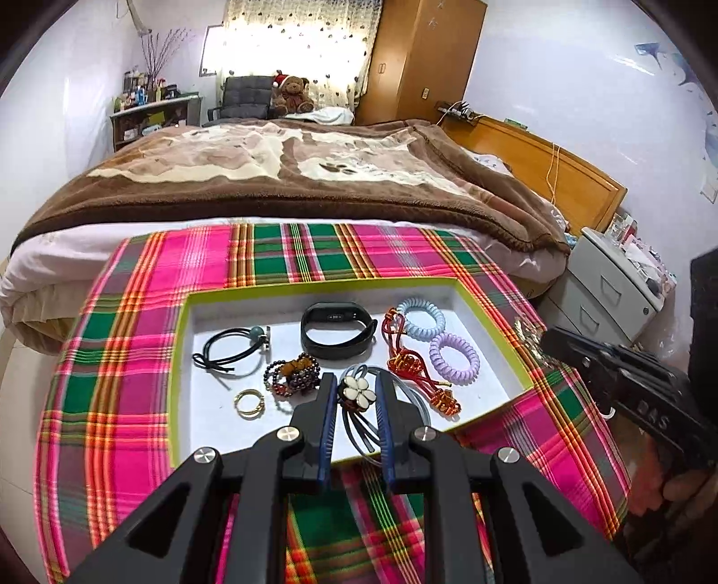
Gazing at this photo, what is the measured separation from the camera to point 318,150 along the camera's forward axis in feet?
3.248

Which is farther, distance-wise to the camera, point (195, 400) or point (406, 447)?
point (195, 400)

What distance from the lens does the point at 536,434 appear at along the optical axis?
0.202m

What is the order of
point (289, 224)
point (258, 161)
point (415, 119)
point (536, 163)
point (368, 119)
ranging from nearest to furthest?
point (289, 224) → point (258, 161) → point (536, 163) → point (415, 119) → point (368, 119)

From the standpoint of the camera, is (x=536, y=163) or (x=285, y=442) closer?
(x=285, y=442)

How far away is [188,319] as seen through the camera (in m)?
0.202

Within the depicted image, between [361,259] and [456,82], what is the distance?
7.055 feet

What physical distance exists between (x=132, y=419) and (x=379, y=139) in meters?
1.610

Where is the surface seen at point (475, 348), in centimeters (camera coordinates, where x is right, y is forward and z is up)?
(12.7, 26.7, -4.1)

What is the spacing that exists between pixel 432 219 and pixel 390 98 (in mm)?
1709

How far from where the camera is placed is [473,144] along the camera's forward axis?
1475 millimetres

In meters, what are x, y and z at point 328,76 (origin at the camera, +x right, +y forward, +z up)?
(-0.239, 1.836, 2.117)

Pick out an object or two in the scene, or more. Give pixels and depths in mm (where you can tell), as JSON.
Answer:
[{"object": "tray", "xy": [180, 360], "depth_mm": 170}, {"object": "flower hair tie", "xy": [357, 392]}]

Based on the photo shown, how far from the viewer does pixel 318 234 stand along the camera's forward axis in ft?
1.194

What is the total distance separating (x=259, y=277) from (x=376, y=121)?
215.0 cm

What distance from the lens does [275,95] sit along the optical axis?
1.748m

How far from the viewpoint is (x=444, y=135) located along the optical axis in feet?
4.749

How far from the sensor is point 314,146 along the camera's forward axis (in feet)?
3.410
